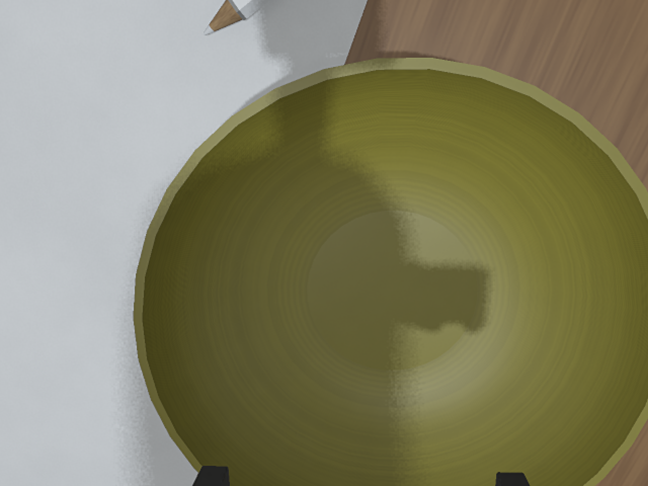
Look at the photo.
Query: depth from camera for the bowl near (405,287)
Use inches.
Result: 7.8 inches
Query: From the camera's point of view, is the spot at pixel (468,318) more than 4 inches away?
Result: yes
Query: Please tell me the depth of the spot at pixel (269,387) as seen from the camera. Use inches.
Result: 8.0 inches
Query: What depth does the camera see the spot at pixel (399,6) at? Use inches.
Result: 7.0 inches
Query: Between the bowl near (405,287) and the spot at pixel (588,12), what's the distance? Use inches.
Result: 4.7 inches
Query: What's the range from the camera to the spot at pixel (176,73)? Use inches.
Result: 7.5 inches
